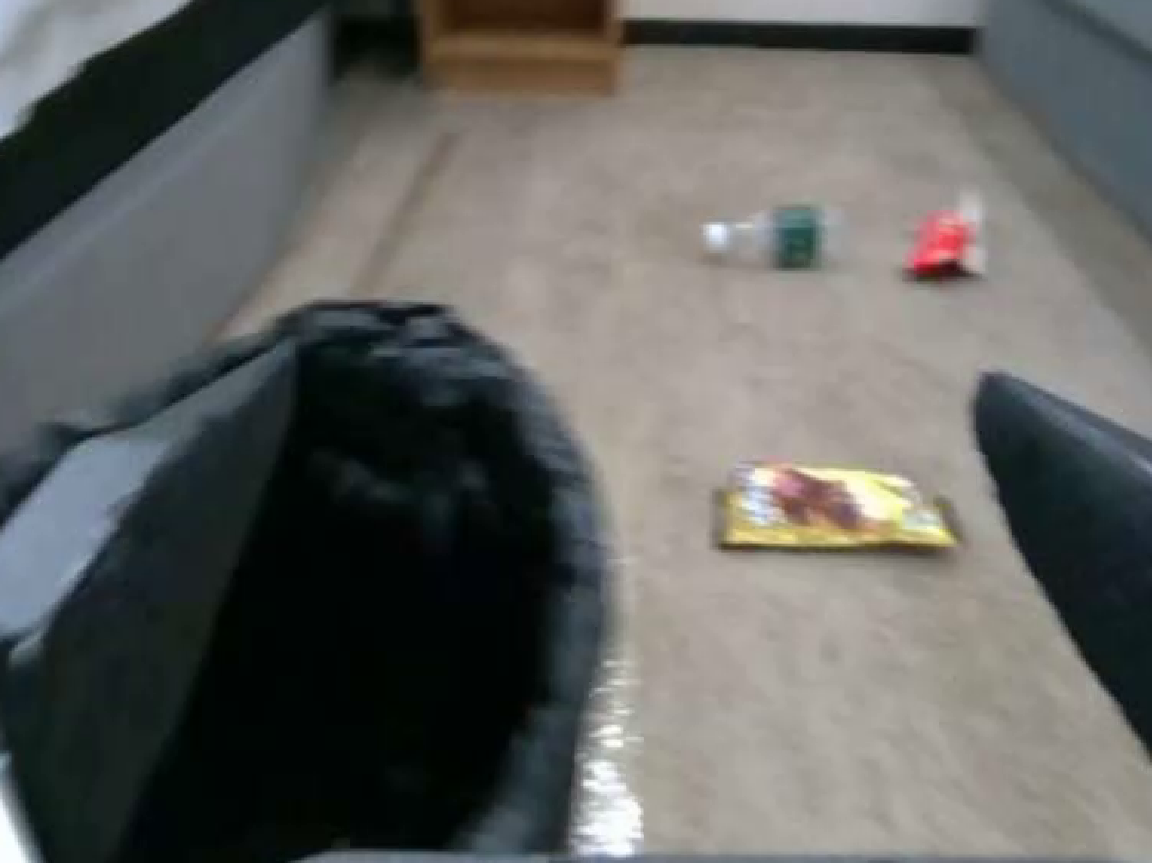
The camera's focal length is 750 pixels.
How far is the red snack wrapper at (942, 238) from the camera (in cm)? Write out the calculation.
Actual size ≈ 8.1 cm
Edge pixels: (918, 240), (982, 235)
Size in the image = √((982 - 918)² + (240 - 235)²) = 64 px
Distance from the camera = focal length · actual size / size in the image = 750 · 8.1 / 64 = 94.9 cm
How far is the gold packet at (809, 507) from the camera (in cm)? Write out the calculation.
Actual size ≈ 21.3 cm
Edge pixels: (717, 507), (948, 507)
Size in the image = 948 - 717 = 231 px
Distance from the camera = focal length · actual size / size in the image = 750 · 21.3 / 231 = 69.2 cm
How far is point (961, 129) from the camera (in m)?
1.40
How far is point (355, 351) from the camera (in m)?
0.35
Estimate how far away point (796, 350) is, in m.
0.89
